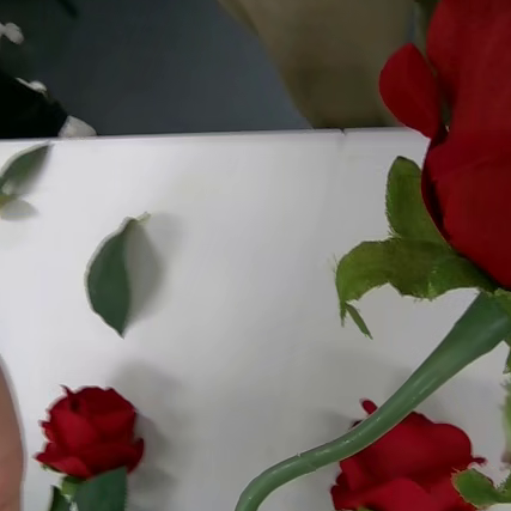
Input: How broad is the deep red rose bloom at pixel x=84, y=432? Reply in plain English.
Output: Roughly 6.4cm.
